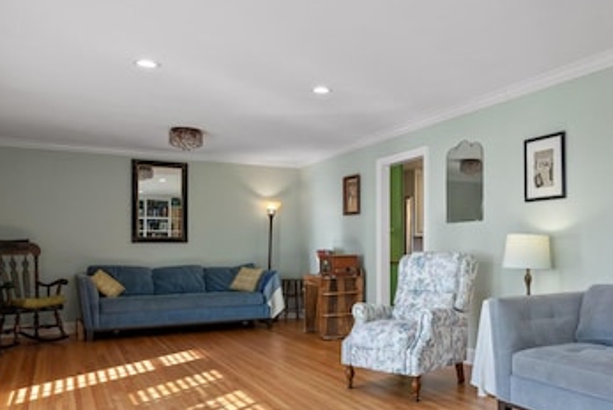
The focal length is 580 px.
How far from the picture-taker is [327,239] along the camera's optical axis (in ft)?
25.4

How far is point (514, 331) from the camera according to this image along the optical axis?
3166 mm

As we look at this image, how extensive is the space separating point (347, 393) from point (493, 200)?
197 centimetres

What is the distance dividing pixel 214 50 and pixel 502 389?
9.13 ft

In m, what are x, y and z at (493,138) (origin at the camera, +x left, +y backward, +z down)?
(-1.56, -4.72, -0.55)

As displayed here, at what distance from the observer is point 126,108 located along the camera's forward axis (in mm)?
5731

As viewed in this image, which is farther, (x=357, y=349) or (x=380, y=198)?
(x=380, y=198)

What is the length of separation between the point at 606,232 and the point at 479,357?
1.19m

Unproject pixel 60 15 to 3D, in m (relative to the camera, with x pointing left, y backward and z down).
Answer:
(1.29, -3.55, -1.01)

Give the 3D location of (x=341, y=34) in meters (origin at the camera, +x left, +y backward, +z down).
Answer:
(-0.23, -3.60, -1.01)

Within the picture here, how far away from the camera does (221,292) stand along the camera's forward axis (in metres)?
7.62

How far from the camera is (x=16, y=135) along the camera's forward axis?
23.8ft

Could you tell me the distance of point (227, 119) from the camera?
600cm

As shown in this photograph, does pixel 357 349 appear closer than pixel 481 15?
No

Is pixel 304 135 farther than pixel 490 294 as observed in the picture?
Yes

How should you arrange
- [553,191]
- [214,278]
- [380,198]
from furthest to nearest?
[214,278]
[380,198]
[553,191]

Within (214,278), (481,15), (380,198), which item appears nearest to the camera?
(481,15)

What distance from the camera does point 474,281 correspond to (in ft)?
14.6

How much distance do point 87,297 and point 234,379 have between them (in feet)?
9.48

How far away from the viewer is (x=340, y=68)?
4240mm

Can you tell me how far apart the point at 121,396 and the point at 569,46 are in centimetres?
385

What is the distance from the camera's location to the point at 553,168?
4072 mm

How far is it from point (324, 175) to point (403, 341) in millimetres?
4165
